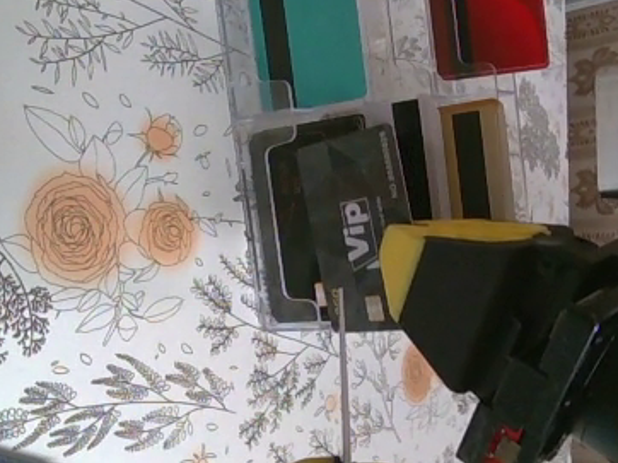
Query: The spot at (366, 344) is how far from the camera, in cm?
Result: Roughly 38.5 cm.
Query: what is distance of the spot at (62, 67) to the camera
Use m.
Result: Roughly 0.241 m.
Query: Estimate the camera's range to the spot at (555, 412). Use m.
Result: Roughly 0.187 m.
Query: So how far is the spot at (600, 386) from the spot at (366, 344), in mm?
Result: Roughly 195 mm.
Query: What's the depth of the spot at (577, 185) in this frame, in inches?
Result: Roughly 31.4 in.
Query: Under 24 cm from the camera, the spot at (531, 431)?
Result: Yep.
